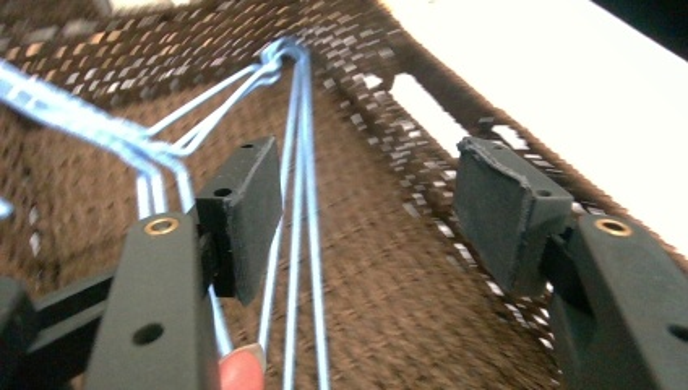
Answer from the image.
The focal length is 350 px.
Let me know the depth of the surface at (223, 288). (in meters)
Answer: 0.085
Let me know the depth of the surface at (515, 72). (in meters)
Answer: 0.432
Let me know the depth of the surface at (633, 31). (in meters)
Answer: 0.548
